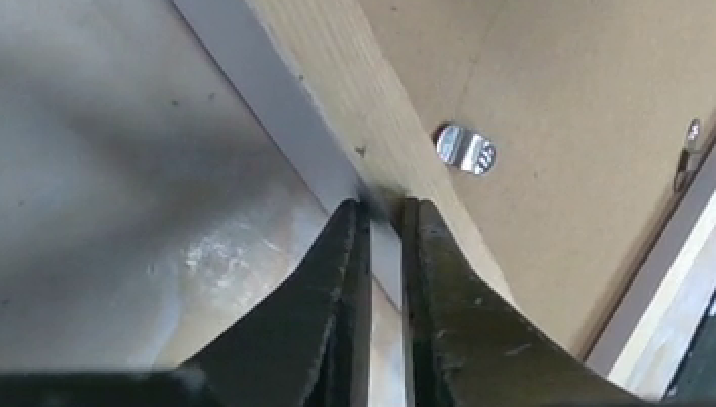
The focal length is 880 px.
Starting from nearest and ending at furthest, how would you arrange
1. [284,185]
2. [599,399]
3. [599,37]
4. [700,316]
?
[599,399], [284,185], [599,37], [700,316]

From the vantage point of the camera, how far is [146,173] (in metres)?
0.13

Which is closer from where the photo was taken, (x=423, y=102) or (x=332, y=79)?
(x=332, y=79)

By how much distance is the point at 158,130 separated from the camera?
0.433 ft

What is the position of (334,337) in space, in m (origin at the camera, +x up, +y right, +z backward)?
(-0.014, -0.002, -0.098)

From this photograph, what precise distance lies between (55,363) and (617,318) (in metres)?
0.17

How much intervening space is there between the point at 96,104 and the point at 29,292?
28 millimetres

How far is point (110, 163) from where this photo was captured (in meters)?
0.13

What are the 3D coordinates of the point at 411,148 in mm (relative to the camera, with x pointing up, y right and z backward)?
(9, 9, -146)

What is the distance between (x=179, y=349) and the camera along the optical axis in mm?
87

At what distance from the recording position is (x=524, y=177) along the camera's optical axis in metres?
0.20

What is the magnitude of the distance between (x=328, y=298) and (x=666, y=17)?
0.551 ft

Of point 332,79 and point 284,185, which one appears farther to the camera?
point 284,185

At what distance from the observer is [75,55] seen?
0.12 meters

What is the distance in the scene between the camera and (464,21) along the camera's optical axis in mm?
171

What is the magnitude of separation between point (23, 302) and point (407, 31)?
3.14 inches

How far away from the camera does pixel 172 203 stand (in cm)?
13.9

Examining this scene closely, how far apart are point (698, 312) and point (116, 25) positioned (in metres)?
0.29

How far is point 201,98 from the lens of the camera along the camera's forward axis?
0.14 m

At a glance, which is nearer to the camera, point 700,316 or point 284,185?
point 284,185

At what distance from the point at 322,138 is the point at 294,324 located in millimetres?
46

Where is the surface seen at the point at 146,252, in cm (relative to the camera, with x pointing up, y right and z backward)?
(-0.7, -3.3, -13.8)

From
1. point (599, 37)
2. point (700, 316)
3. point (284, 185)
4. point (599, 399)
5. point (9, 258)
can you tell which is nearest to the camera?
point (599, 399)
